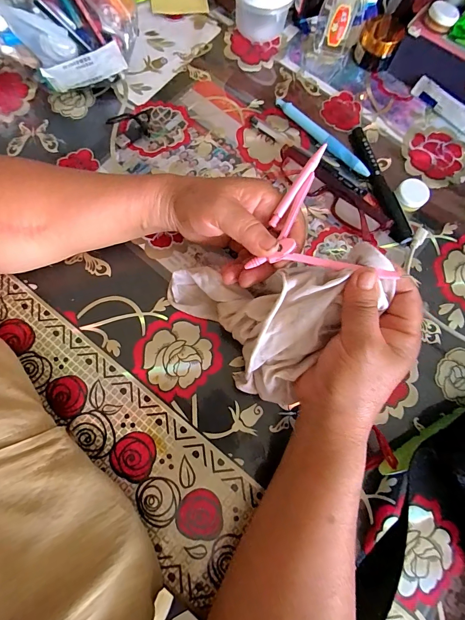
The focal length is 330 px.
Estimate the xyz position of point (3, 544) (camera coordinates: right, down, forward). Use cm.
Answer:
(-11.8, 12.1, 16.9)

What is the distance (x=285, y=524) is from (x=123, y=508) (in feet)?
0.361

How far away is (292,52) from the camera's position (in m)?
0.394

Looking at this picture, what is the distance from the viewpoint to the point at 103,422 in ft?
0.905

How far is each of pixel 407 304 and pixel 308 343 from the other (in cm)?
7.0

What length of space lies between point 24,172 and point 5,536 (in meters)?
0.251

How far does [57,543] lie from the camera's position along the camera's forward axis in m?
0.186

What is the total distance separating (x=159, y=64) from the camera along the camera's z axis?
381 mm

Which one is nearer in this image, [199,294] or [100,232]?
[100,232]

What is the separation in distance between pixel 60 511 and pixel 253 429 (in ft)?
0.494

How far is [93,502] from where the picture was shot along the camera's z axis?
8.44 inches

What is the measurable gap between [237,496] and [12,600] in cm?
15.7

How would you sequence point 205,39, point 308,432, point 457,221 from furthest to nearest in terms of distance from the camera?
point 205,39 > point 457,221 > point 308,432

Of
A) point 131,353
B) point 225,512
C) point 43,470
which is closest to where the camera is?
point 43,470

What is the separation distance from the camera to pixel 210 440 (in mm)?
280

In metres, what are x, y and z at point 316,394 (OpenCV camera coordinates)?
(0.058, 0.058, 0.229)

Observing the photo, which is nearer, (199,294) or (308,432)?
(308,432)

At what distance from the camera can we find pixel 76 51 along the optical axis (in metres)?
0.328

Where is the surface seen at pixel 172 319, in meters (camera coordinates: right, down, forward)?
(-0.056, 0.009, 0.305)

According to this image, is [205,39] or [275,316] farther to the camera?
[205,39]

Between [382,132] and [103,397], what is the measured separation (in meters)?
0.400

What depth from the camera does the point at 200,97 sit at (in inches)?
14.69

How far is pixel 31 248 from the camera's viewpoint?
27.1 cm
